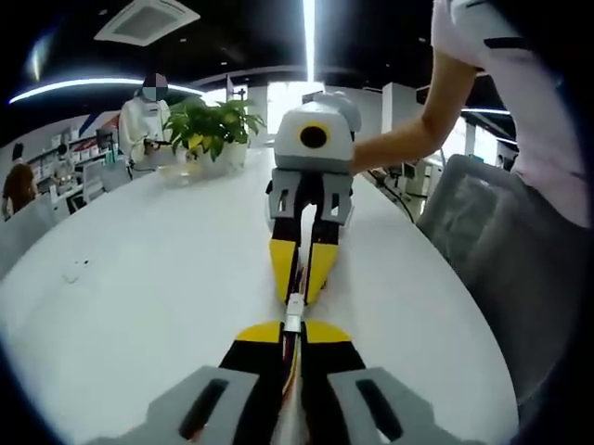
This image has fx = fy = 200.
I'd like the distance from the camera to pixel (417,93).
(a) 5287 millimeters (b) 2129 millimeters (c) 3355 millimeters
(c)
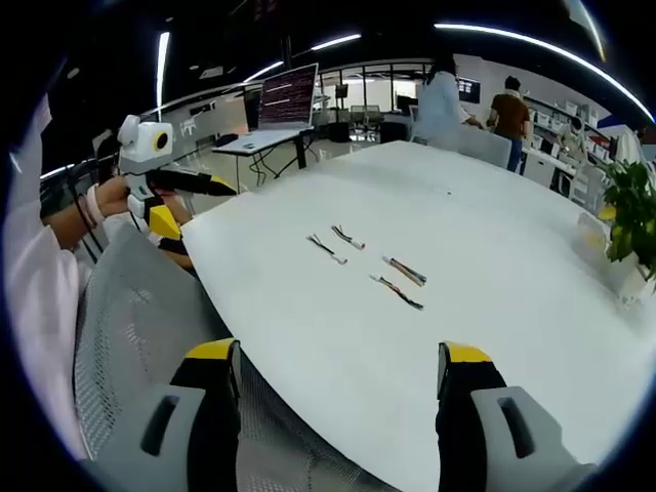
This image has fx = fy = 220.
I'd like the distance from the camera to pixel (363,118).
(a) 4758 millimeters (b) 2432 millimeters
(a)
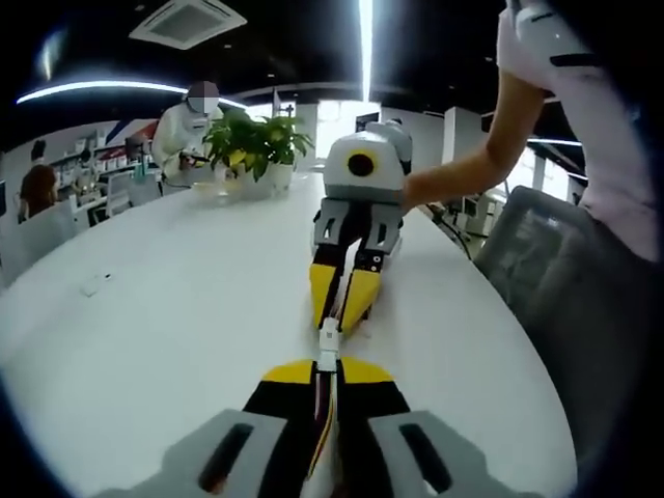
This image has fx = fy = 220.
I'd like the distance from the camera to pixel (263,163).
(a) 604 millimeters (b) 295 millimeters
(a)
